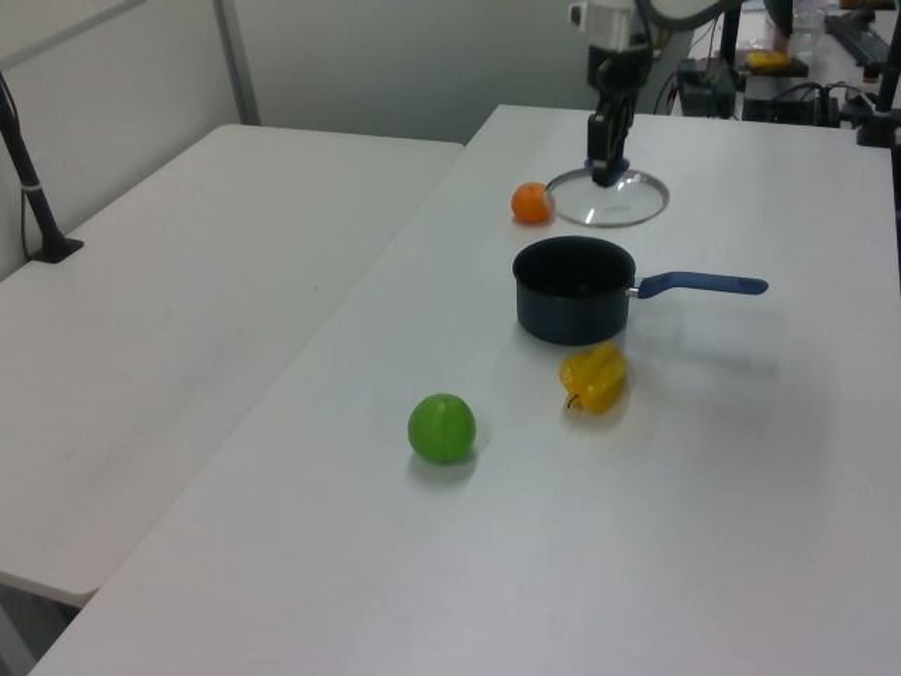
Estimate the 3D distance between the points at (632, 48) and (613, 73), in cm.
3.6
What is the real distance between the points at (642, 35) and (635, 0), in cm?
4.2
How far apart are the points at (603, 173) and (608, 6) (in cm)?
20.9
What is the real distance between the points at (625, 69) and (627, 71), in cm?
0.3
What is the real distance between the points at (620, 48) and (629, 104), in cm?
10.0
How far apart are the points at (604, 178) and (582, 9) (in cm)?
21.0
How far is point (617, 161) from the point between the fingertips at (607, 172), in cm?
2.9
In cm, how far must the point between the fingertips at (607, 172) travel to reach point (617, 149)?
3.5
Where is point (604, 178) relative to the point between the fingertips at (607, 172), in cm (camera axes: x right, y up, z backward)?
-1.0, -1.4, 3.4
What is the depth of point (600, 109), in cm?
106.5
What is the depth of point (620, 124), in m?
1.082
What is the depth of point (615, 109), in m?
1.067
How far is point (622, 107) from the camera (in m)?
1.076
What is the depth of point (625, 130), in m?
1.138
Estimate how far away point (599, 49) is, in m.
1.050
